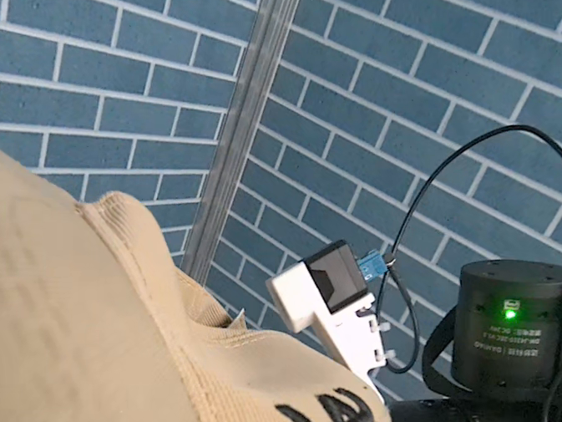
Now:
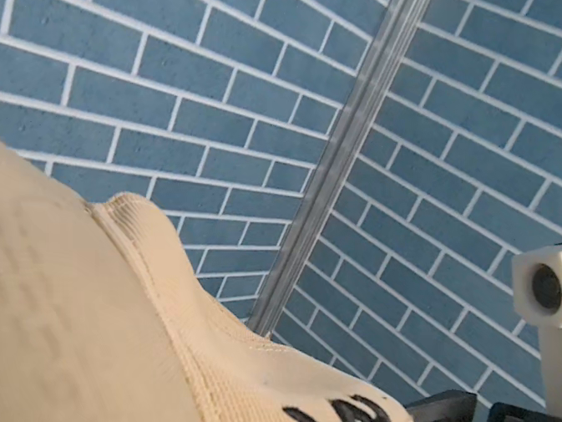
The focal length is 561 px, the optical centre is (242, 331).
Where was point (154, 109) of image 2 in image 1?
[31, 60]
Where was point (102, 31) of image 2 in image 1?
out of view
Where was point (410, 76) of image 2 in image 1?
[311, 7]
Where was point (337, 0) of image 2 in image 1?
out of view
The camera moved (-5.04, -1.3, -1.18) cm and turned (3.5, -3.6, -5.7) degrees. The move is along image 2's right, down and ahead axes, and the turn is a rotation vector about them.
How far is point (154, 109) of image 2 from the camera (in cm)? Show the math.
In image 1: (31, 60)
Lens distortion: small, but non-square pixels can throw off triangulation
Estimated depth ~ 54.8 cm
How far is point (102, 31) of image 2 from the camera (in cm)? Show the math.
In image 1: out of view, so can't triangulate
Estimated depth ~ 47.0 cm
